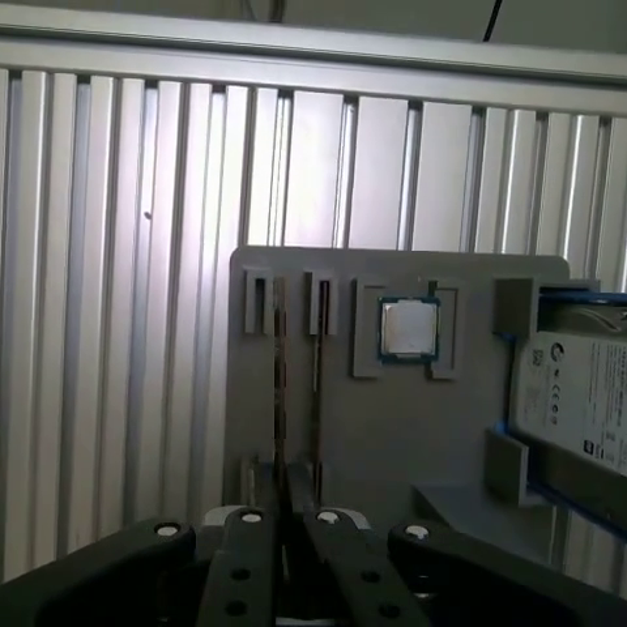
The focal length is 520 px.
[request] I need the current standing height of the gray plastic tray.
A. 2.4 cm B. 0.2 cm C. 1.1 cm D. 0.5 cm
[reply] A
